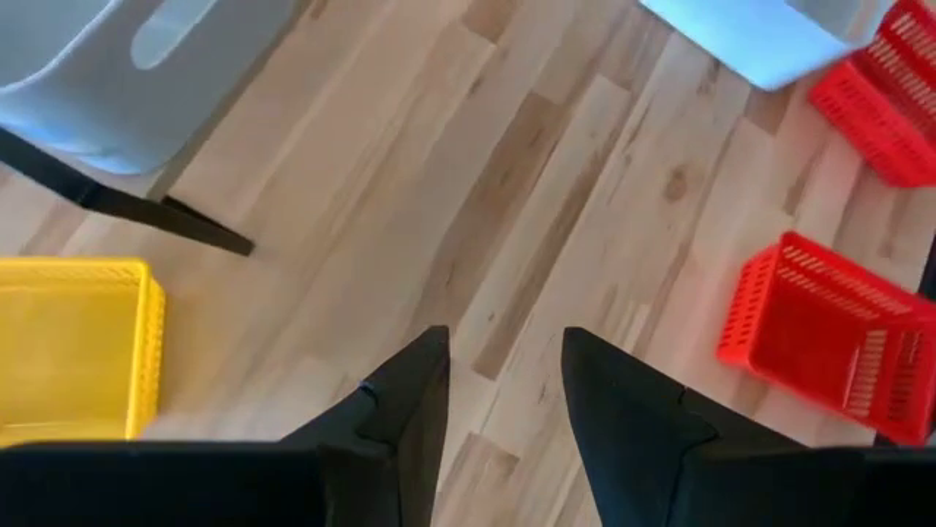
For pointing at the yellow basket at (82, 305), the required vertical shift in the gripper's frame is down.
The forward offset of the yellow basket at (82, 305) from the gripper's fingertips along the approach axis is 19 cm.
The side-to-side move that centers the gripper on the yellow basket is 27 cm left.
